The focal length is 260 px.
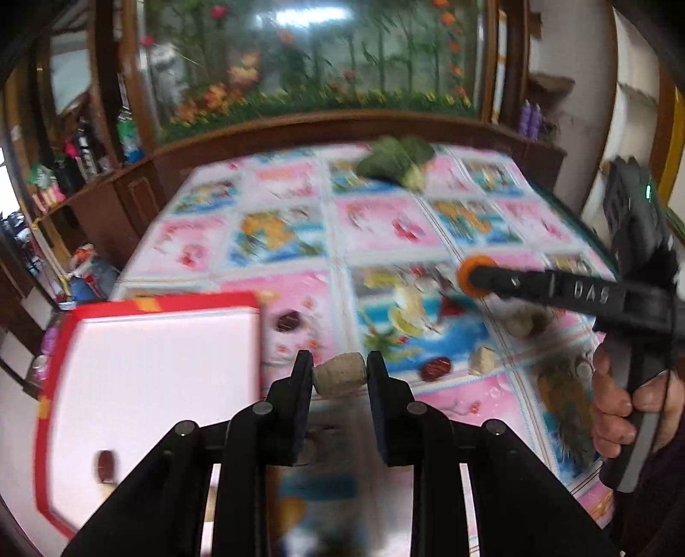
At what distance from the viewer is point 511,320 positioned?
23.1cm

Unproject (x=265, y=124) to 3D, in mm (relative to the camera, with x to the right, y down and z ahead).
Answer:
(-336, -744, 987)

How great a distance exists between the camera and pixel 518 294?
147 mm

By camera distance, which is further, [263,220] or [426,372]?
[263,220]

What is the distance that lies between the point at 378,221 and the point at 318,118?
3.153 ft

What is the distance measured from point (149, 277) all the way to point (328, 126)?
107.9cm

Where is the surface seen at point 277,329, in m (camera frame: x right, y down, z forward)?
(-0.058, 0.036, 0.236)

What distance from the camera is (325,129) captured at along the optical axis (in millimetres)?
1056

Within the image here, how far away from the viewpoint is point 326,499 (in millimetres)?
137

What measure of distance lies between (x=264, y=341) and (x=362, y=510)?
16.2 centimetres

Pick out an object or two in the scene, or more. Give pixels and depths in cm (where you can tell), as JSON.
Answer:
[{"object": "dark date", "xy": [105, 464]}, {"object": "red box", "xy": [171, 302], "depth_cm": 22.3}, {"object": "orange", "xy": [464, 279], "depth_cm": 18.9}]

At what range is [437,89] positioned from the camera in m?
1.015

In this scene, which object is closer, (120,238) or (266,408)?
(266,408)

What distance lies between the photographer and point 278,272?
0.285 metres

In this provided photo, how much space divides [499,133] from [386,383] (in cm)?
155.7

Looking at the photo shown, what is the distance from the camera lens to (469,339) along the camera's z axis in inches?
8.67

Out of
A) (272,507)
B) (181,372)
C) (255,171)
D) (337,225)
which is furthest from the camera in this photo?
(255,171)

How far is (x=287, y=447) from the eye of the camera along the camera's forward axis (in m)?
0.067
